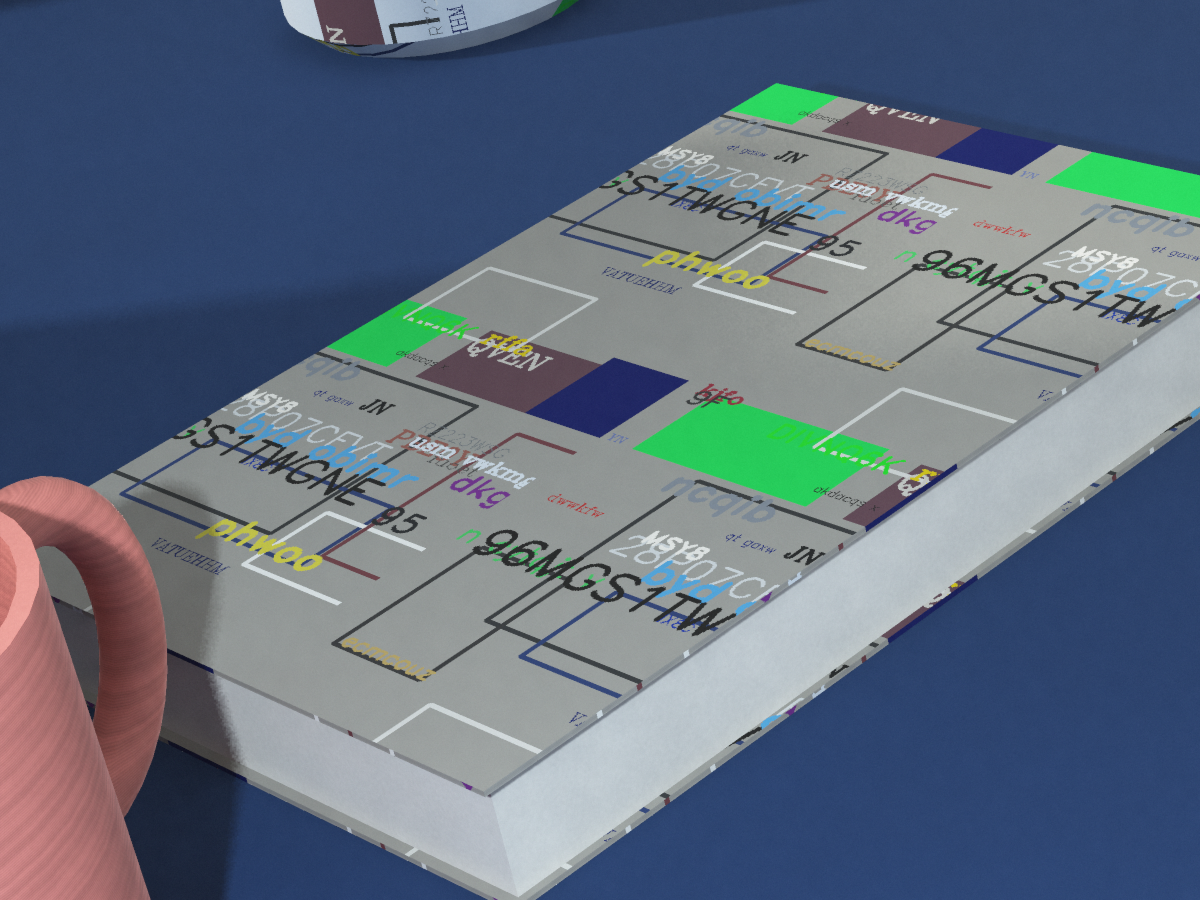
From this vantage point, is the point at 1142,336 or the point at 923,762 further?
the point at 1142,336

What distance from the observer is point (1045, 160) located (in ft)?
2.117

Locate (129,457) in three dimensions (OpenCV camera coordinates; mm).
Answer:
(-87, 1, 666)

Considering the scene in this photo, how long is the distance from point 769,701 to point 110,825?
115mm

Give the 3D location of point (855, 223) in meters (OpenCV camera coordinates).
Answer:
(0.045, -0.040, 0.639)

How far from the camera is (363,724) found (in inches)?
20.70

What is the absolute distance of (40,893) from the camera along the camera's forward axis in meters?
0.453

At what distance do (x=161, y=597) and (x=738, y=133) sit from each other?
0.170 m

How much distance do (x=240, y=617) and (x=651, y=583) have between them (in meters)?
0.066

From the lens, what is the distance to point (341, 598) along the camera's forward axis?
22.03 inches

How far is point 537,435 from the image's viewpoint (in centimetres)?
59.3

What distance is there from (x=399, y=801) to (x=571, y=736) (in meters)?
0.032

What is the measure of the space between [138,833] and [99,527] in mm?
61

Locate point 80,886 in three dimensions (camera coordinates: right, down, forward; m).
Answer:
(-0.067, 0.056, 0.461)

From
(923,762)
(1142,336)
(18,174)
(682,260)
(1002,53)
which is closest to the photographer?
(923,762)

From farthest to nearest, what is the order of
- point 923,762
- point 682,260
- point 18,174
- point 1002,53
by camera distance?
point 18,174
point 1002,53
point 682,260
point 923,762

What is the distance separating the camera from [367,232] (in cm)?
73.3

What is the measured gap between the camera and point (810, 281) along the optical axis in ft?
2.042

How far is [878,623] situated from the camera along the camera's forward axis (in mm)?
555

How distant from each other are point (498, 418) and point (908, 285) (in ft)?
0.243

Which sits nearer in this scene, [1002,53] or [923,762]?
[923,762]

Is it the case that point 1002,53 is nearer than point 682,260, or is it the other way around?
point 682,260

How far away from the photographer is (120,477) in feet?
2.007
